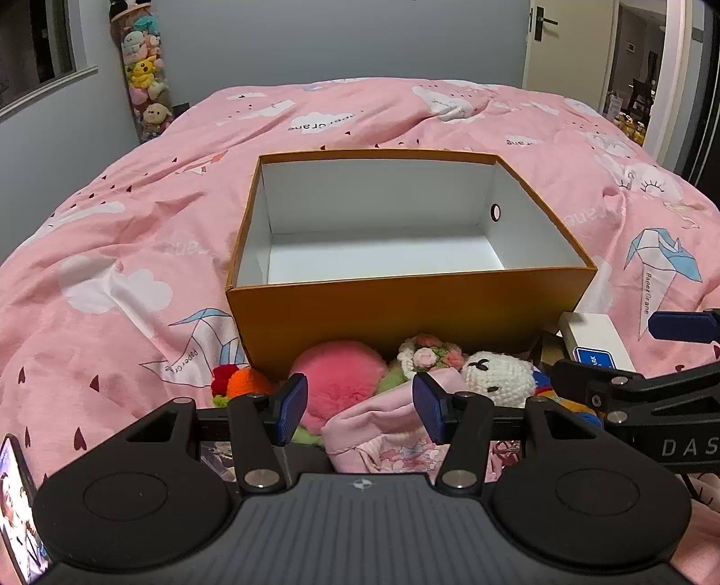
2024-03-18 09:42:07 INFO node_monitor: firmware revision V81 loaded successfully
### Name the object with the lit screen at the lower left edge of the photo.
It looks like a smartphone.

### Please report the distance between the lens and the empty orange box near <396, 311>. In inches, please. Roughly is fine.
around 9 inches

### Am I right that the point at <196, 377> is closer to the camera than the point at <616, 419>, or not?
nope

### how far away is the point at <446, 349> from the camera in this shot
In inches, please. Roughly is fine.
around 10 inches

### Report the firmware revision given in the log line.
V81

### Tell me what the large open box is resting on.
a bed with a pink patterned cover

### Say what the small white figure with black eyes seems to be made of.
It seems to be made of crocheted or knitted yarn.

